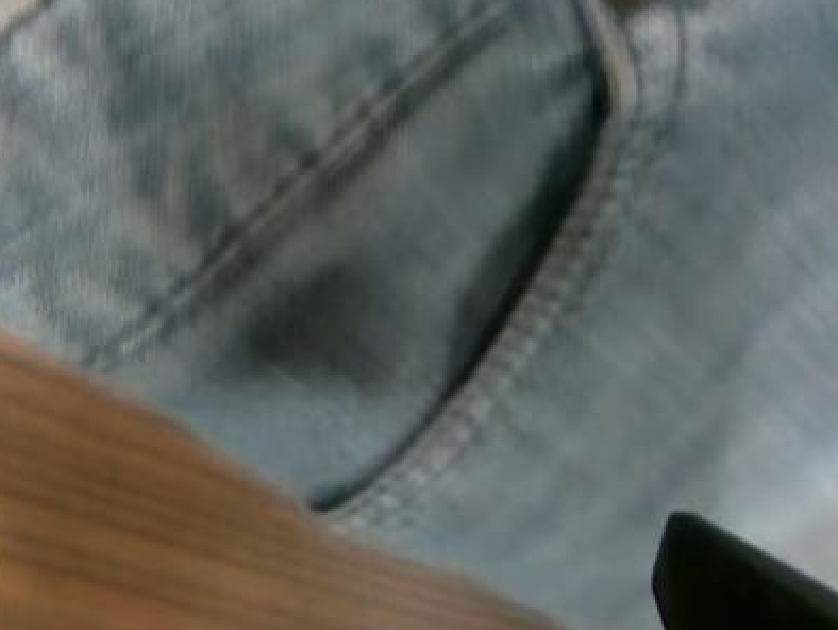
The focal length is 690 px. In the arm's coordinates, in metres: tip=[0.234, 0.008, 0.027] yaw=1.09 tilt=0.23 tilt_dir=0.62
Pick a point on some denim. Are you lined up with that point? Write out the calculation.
Denim: pixel (528, 241)
Going straight down, the gripper lands at: (279, 365)
Error right in the picture ≈ 0.047 m
Error up in the picture ≈ 0.021 m
Picture right, in the arm's axes = (cos(yaw), sin(yaw)) = (cos(1.09), sin(1.09)) = (0.462, 0.887)
Picture up, in the arm's axes = (-sin(yaw), cos(yaw)) = (-0.887, 0.462)
Move = error right × picture right + error up × picture up = 0.047 × (0.462, 0.887) + 0.021 × (-0.887, 0.462) = (0.003, 0.051) m
Goal = tip + move = (0.234, 0.008) + (0.003, 0.051) = (0.237, 0.059) m
Distance to move = √(0.003² + 0.051²) = 0.051 m
Lined up (within 0.02 m)? 0.051 ≥ 0.02, so no
